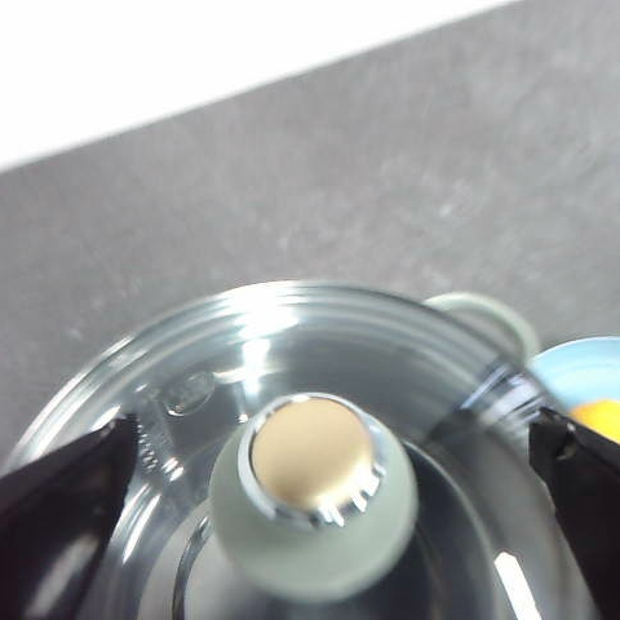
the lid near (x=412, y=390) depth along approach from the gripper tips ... 150 mm
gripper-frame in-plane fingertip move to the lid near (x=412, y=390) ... Right 38 mm; down 71 mm
